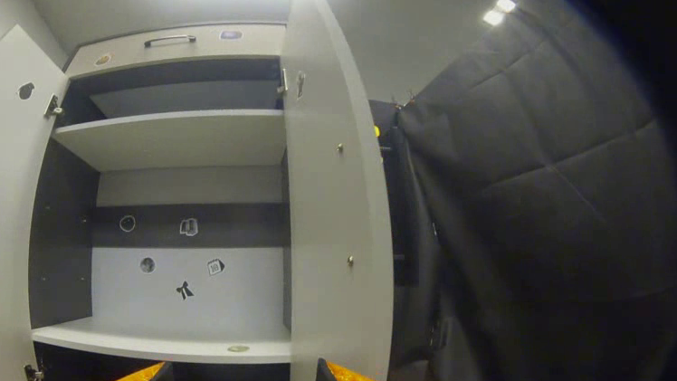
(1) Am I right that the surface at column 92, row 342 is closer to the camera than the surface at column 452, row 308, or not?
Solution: yep
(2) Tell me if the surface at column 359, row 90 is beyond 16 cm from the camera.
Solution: yep
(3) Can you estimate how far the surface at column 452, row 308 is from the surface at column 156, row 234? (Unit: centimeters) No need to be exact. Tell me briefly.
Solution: 102 cm
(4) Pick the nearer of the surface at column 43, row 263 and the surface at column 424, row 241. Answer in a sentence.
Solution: The surface at column 43, row 263 is nearer the lens.
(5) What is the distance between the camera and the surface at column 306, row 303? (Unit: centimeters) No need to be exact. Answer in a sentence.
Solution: The depth is 31 cm.
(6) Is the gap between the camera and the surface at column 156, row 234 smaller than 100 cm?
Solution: yep
